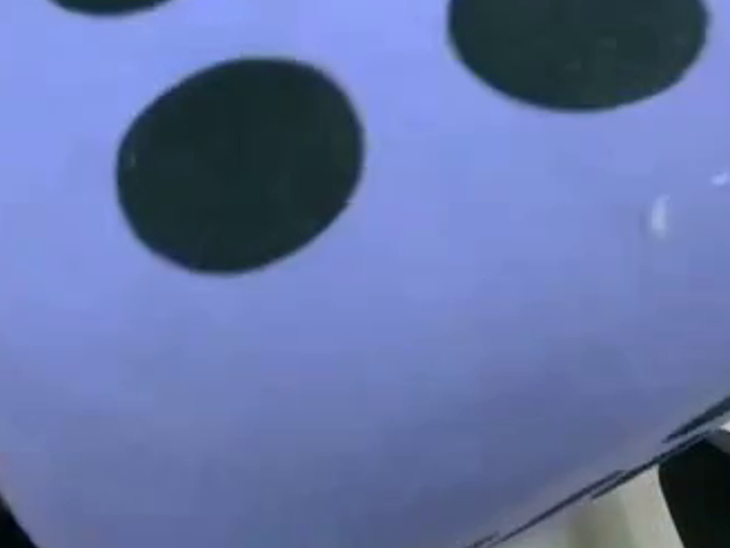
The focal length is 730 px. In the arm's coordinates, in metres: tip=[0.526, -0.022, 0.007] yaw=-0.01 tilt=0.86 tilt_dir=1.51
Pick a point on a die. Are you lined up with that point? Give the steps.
Die: pixel (388, 206)
Where the gripper would land, going straight down: (402, 444)
Offset right in the image ≈ -0.011 m
Offset up in the image ≈ -0.004 m
Image right, in the arm's axes = (cos(yaw), sin(yaw)) = (cos(-0.01), sin(-0.01)) = (1.000, -0.010)
Image up, in the arm's axes = (-sin(yaw), cos(yaw)) = (0.010, 1.000)
Move = offset right * image right + offset up * image up = -0.011 * (1.000, -0.010) + (-0.004) * (0.010, 1.000) = (-0.011, -0.004) m
Target = tip + move = (0.526, -0.022) + (-0.011, -0.004) = (0.515, -0.026) m
Distance to move = sqrt((-0.011)^2 + (-0.004)^2) = 0.012 m
Lined up (within 0.02 m)? 0.012 < 0.02, so yes
